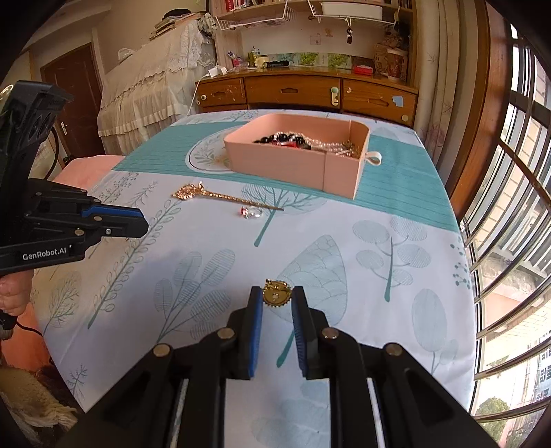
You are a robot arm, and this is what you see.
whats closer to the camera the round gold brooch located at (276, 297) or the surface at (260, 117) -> It's the round gold brooch located at (276, 297).
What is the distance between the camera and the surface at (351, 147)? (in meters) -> It's 0.29 meters away.
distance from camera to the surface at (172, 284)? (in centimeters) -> It's roughly 17 centimeters from the lens.
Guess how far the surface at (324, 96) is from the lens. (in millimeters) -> 829 millimeters.
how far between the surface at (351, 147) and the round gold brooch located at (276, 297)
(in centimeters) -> It comes to 25 centimeters.
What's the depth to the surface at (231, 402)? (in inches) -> Close to 4 inches.
